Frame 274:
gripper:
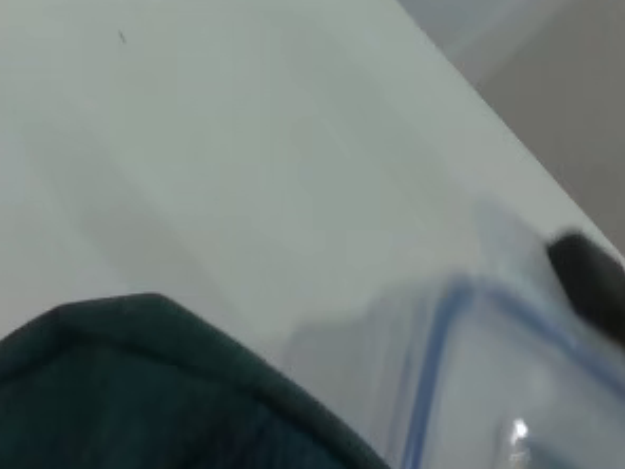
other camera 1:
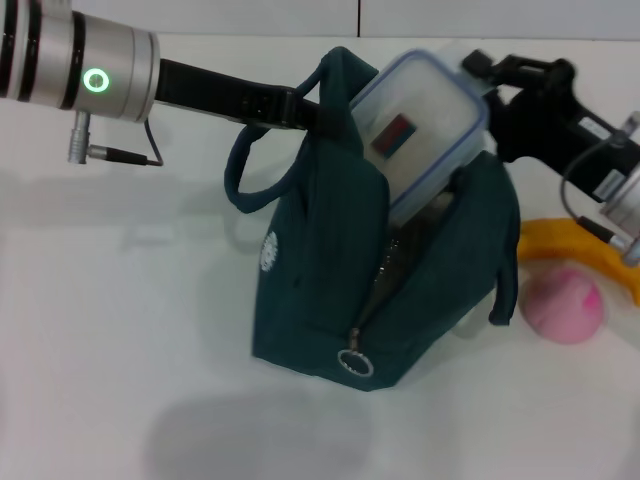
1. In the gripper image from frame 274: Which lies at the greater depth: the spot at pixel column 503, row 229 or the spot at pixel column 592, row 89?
The more distant is the spot at pixel column 592, row 89.
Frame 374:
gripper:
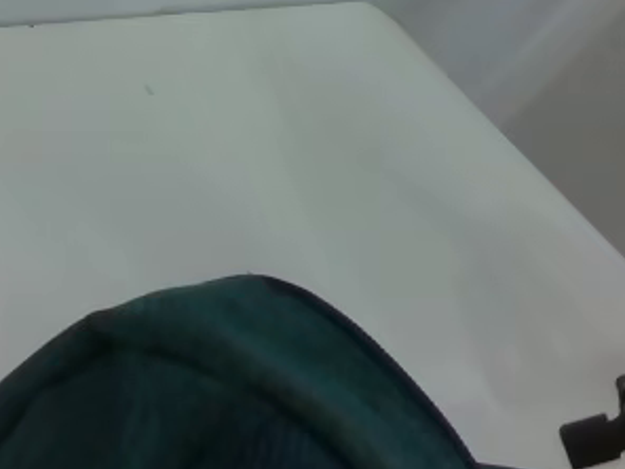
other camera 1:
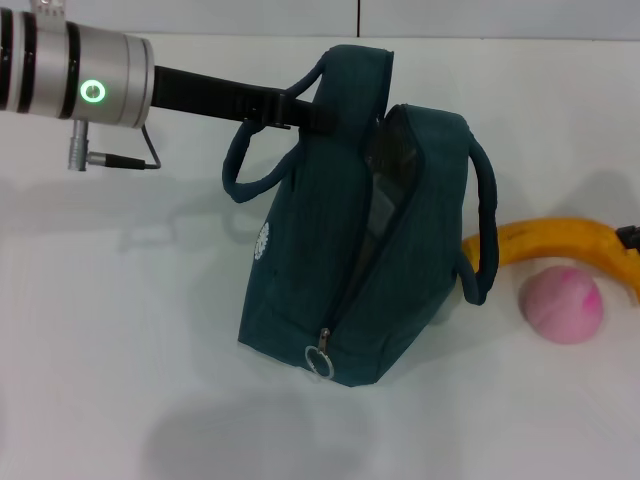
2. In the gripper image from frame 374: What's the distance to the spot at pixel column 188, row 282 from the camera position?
Estimated at 20.6 inches.
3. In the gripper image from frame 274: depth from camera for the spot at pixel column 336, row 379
Depth: 21.4 inches.
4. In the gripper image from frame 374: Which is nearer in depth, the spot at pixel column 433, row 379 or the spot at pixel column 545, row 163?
That's the spot at pixel column 433, row 379.
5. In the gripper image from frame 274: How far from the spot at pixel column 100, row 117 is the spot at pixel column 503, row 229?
Around 11.6 inches, point to point.
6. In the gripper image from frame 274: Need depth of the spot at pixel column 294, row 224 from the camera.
It's 23.5 inches away.
